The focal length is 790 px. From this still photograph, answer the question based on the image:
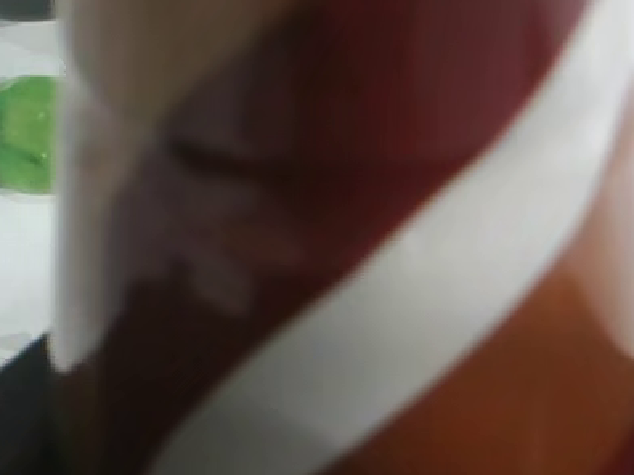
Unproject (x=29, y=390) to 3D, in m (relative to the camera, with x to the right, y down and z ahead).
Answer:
(-0.030, 0.016, 0.087)

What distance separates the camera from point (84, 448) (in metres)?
0.084

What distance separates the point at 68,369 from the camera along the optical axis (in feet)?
0.298

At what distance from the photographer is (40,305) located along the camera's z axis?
0.502m

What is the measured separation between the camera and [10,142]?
1.449 feet

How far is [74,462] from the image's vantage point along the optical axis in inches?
3.26

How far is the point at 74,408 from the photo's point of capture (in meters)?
0.085

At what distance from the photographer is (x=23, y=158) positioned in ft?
1.467

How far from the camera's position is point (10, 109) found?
1.448ft

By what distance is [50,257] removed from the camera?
20.11 inches
